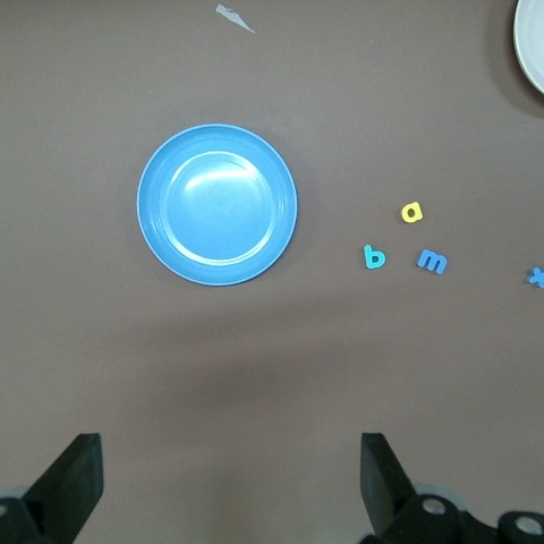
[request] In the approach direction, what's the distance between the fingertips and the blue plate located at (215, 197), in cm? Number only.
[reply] 40.9
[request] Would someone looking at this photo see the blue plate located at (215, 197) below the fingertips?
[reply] no
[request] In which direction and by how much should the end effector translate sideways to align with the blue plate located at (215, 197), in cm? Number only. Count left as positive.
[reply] +4.8
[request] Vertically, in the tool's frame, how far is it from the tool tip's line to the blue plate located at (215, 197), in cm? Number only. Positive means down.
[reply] -12.8
